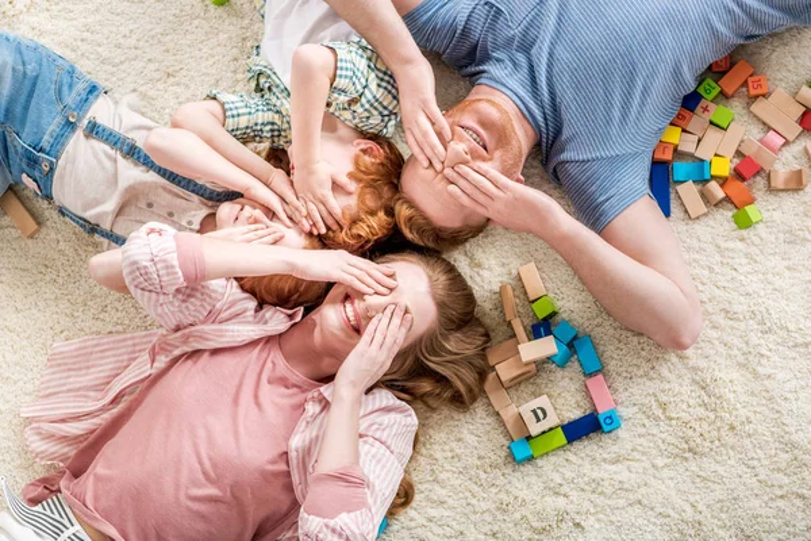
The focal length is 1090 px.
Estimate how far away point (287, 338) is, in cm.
124.4
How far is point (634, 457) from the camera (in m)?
1.268
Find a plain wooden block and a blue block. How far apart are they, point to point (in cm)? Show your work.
Plain wooden block: pixel (775, 119), depth: about 129.8 cm
Blue block: pixel (661, 187), depth: about 130.3 cm
Gap across the image: about 15.5 cm
Depth gap = 130.3 - 129.8 = 0.5 cm
Distance = sqrt(gap across the image^2 + depth gap^2) = sqrt(15.5^2 + 0.5^2) = 15.5 cm
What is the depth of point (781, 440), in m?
1.253
